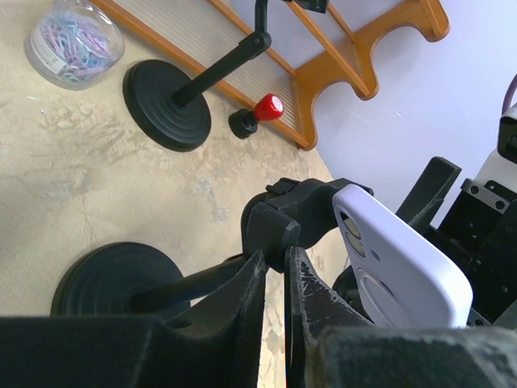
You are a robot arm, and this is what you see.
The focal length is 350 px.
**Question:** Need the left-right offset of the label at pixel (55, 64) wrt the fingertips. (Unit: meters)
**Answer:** 0.197 meters to the left

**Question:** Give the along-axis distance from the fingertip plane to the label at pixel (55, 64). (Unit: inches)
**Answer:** 7.7 inches

